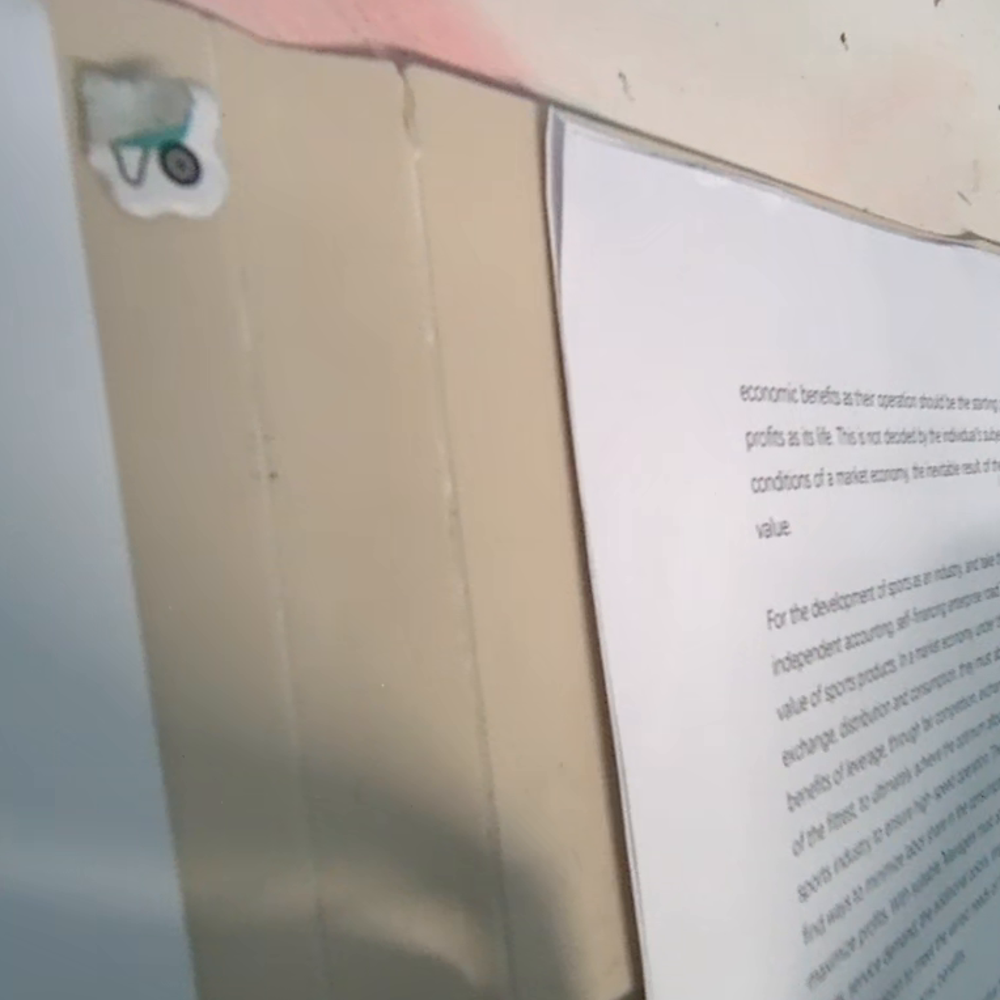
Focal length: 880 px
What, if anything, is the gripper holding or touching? No gripper is visible in the photo, so nothing can be seen being held or touched.
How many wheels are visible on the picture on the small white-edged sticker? One wheel is visible.
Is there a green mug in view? No, there is not.
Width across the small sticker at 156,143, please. approx. 1.2 cm
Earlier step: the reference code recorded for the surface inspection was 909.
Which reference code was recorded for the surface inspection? The code was 909.
